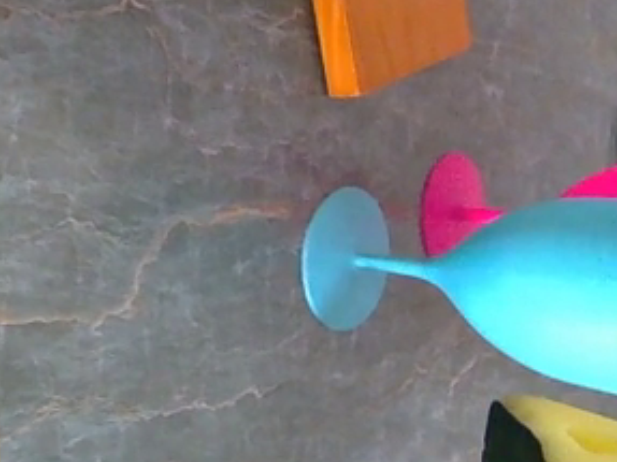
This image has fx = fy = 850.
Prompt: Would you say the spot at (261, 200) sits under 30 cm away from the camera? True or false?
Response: False

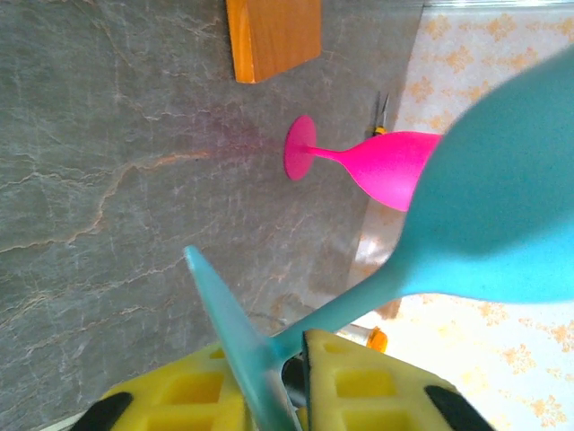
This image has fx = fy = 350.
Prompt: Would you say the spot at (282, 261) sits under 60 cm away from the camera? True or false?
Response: True

